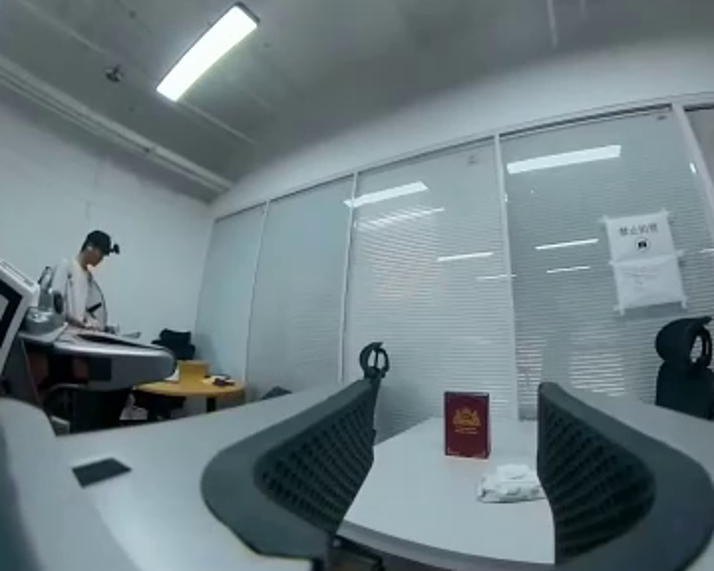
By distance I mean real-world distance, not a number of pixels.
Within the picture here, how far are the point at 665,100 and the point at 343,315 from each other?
2369 mm

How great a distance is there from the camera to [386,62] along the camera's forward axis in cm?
230.5

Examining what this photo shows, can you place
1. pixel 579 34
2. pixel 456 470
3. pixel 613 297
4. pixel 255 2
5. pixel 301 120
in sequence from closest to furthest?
1. pixel 456 470
2. pixel 613 297
3. pixel 579 34
4. pixel 255 2
5. pixel 301 120

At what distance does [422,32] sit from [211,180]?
2740 mm

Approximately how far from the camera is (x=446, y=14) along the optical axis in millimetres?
1802

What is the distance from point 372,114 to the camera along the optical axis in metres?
2.249

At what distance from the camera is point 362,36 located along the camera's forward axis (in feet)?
7.189

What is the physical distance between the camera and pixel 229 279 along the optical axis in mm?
3095

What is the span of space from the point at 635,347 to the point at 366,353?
4.112 feet

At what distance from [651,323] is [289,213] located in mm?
2672

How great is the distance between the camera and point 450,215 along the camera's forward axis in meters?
1.661

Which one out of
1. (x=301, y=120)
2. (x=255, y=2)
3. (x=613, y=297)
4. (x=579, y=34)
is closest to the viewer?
(x=613, y=297)

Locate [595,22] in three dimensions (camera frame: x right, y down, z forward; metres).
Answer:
(1.478, -1.785, 1.133)

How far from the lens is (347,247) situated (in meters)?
2.131

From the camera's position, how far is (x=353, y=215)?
2.159 meters

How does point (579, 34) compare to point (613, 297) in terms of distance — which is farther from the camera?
point (579, 34)

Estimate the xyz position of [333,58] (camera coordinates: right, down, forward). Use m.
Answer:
(-0.353, -2.110, 2.483)

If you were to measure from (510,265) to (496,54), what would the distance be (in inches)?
62.39

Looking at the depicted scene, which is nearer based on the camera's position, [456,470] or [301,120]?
[456,470]

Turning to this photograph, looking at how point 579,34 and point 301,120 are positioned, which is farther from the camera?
point 301,120

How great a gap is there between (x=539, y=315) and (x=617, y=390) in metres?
0.507

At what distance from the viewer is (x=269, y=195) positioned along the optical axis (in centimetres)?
291.6

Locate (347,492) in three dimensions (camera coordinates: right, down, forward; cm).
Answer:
(-0.6, 6.5, 9.0)
